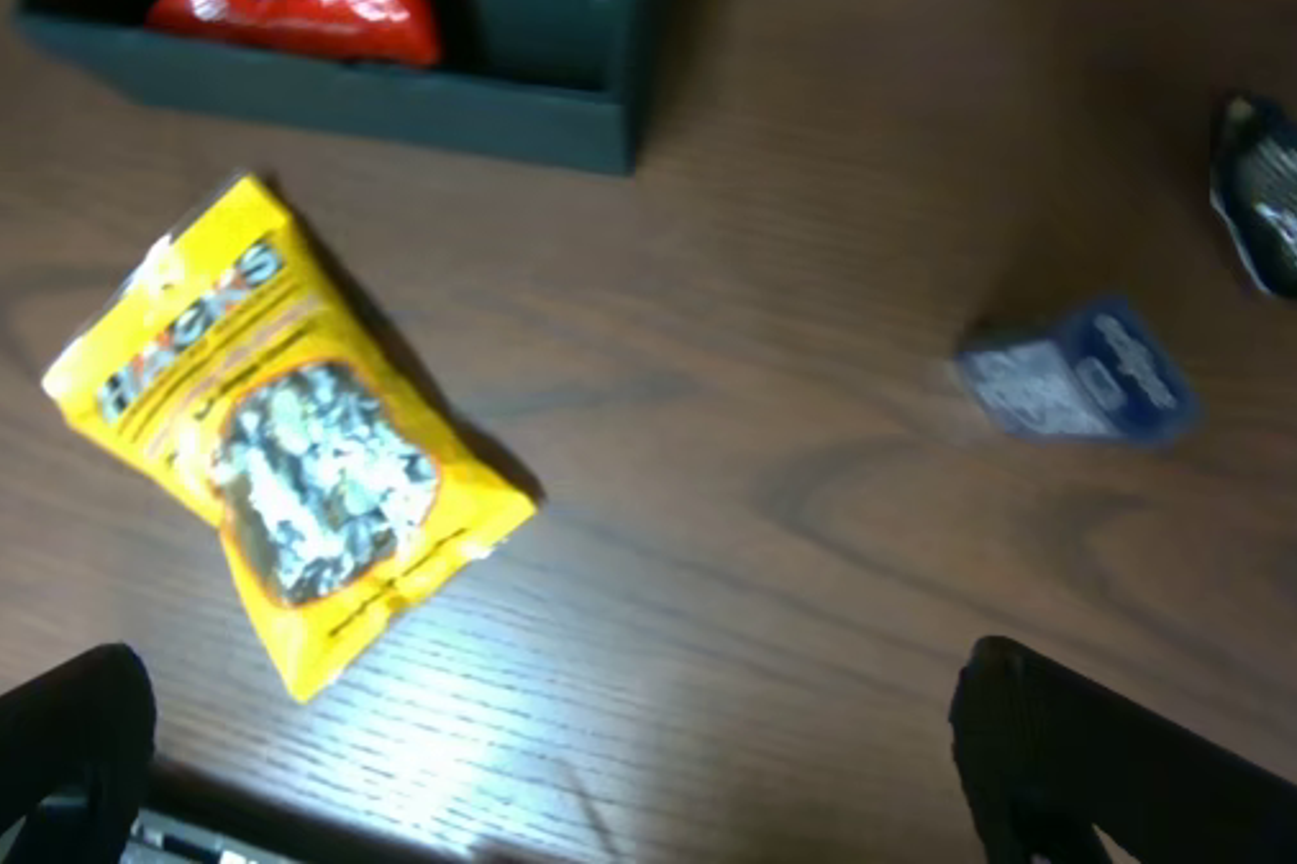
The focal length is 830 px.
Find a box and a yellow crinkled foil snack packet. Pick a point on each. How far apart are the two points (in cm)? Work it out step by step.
Box: at (534, 96), depth ~ 23.8 cm
Yellow crinkled foil snack packet: at (226, 380), depth ~ 29.6 cm
Difference in the image plane ~ 13.6 cm
Depth difference = 29.6 - 23.8 = 5.8 cm
Total distance = sqrt(difference in the image plane**2 + depth difference**2) = sqrt(13.6**2 + 5.8**2) = 14.8 cm
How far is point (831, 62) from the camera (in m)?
0.303
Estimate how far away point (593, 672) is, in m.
0.311
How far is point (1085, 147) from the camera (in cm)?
29.1
